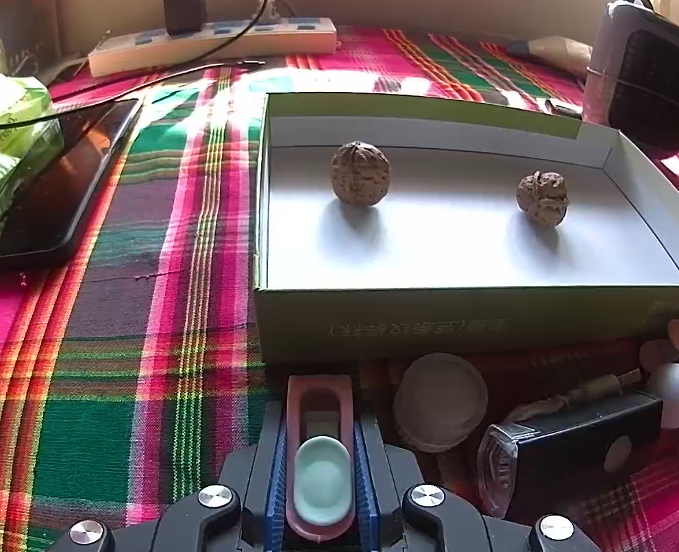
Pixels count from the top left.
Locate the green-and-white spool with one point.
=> No green-and-white spool in view, so I can't say.
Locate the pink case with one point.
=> (318, 458)
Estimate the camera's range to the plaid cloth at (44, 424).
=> 11.3 cm
